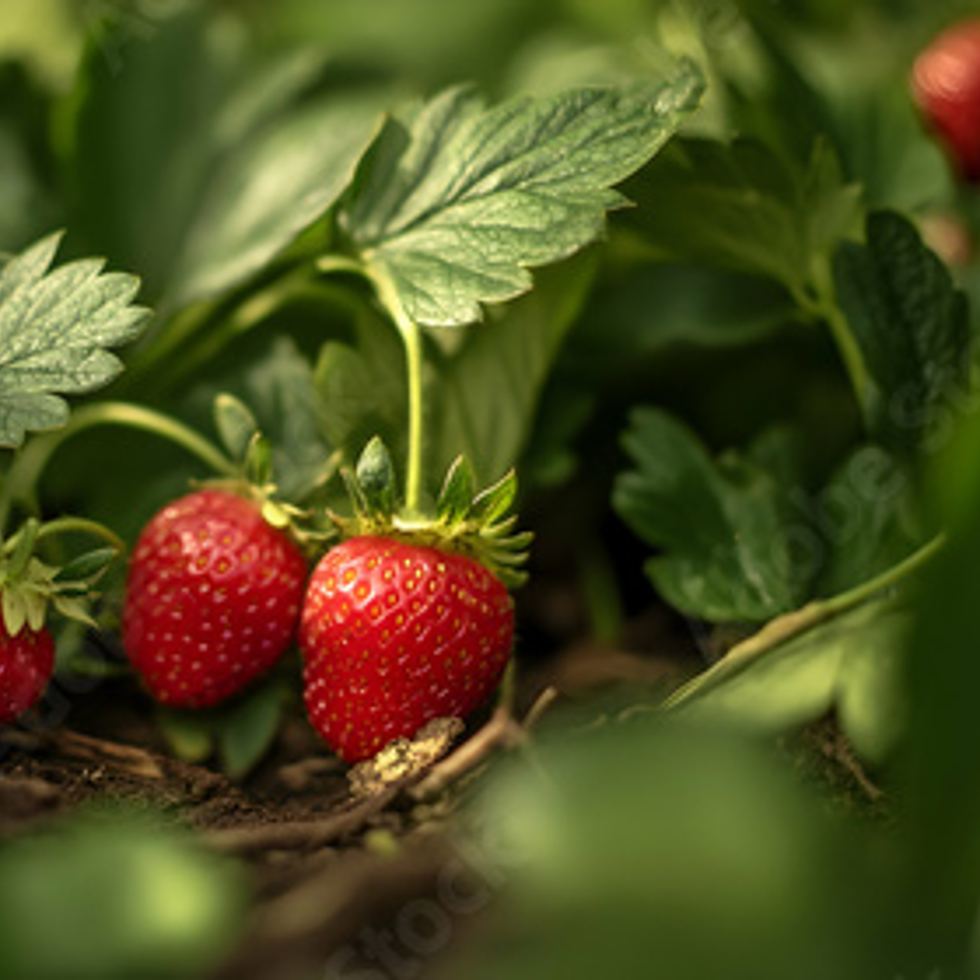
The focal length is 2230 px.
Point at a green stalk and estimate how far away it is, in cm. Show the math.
Position in the image: (799, 624)
Opposite edges: (663, 705), (943, 540)
Apparent span = √((943 − 663)² + (705 − 540)²) = 325 px
Actual span ≈ 4.4 cm
Depth = focal length × actual span / apparent span = 2230 × 4.4 / 325 = 30.2 cm
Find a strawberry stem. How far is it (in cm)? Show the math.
Position in the image: (414, 397)
Opposite edges: (386, 278), (421, 516)
Apparent span = √((421 − 386)² + (516 − 278)²) = 241 px
Actual span ≈ 3.2 cm
Depth = focal length × actual span / apparent span = 2230 × 3.2 / 241 = 29.6 cm
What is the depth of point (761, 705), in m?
0.288
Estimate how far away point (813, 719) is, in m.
0.288
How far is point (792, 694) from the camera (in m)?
0.288
